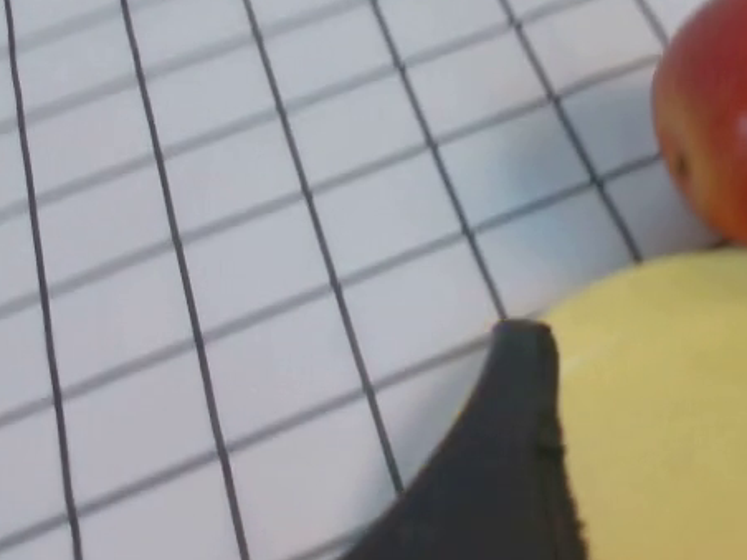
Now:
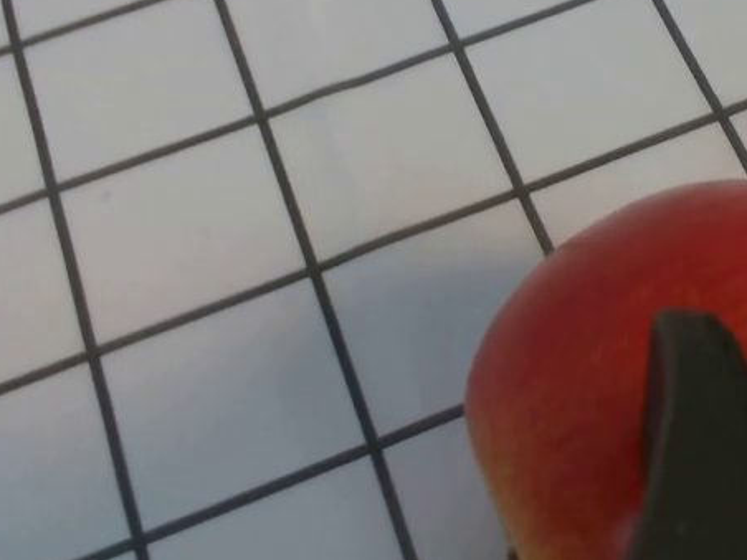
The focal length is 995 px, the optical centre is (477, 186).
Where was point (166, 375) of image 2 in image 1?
[470, 151]
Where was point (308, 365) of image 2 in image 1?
[553, 143]
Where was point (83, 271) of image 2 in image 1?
[418, 104]
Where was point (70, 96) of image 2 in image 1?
[402, 18]
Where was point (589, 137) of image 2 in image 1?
hidden
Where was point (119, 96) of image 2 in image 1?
[431, 16]
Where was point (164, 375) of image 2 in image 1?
[469, 152]
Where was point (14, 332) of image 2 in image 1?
[380, 135]
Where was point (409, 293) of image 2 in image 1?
[610, 104]
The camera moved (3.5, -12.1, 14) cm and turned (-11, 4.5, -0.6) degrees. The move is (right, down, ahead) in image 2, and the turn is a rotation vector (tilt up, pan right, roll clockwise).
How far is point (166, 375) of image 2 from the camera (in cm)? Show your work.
In image 1: (470, 151)
Lens distortion: small
With the camera's turn undone = (470, 151) rotated by (11, -4.5, 0.6) degrees = (392, -45)
Shift in y = -45 - 375 = -420 px
Pixels from centre = -45 - 186 = -231 px
Depth = (focal length × move down - pixels from centre × move ahead) / shift = (995 × (-12.1) - (-231) × 14) / (-420) = (-12039.5 - (-3234)) / (-420) = -8805.5 / (-420) = 21.0 cm
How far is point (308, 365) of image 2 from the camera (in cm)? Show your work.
In image 1: (553, 143)
Lens distortion: small
With the camera's turn undone = (553, 143) rotated by (11, -4.5, 0.6) degrees = (477, -52)
Shift in y = -52 - 365 = -417 px
Pixels from centre = -52 - 186 = -238 px
Depth = (focal length × move down - pixels from centre × move ahead) / shift = (995 × (-12.1) - (-238) × 14) / (-417) = (-12039.5 - (-3332)) / (-417) = -8707.5 / (-417) = 20.9 cm
